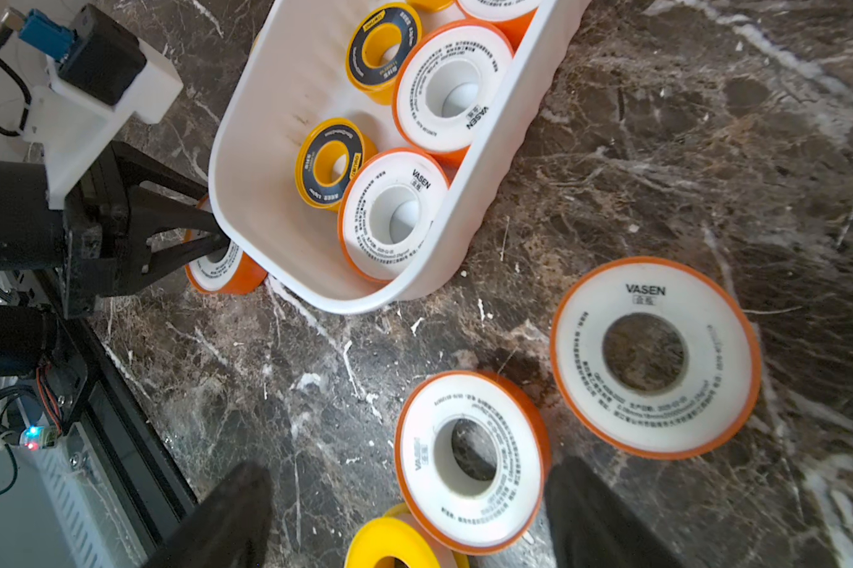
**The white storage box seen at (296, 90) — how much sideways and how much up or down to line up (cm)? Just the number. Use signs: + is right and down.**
(-7.5, -5.0)

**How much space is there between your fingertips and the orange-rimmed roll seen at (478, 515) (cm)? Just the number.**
11.2

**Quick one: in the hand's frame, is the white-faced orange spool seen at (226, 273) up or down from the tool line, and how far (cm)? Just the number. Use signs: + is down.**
5.9

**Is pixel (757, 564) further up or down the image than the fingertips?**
down

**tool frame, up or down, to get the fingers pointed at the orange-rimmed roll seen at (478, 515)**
down

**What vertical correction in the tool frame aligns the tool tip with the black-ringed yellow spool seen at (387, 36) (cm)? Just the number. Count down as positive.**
-8.0

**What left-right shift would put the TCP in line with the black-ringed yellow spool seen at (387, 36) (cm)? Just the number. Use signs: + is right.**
-1.6

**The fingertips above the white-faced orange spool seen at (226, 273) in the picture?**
no

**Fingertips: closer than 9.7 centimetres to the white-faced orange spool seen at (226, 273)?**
no

